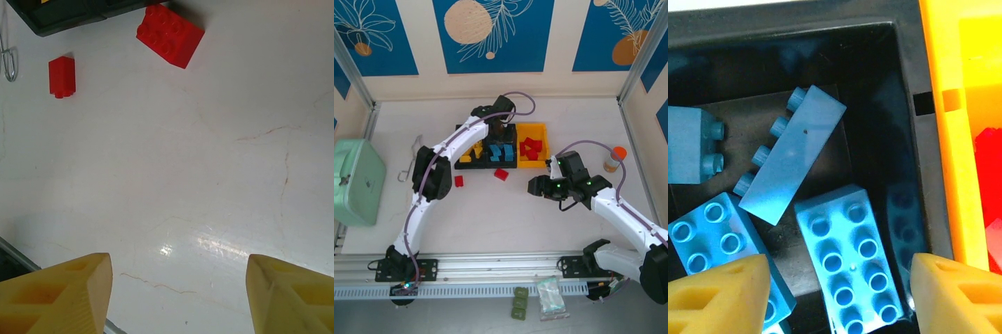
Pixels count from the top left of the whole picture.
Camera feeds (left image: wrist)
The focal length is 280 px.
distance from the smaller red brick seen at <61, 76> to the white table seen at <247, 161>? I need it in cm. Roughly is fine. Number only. 24
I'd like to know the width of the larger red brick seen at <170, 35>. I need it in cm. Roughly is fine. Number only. 3
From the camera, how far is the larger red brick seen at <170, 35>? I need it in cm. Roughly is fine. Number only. 21
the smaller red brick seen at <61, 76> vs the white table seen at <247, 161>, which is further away smaller red brick
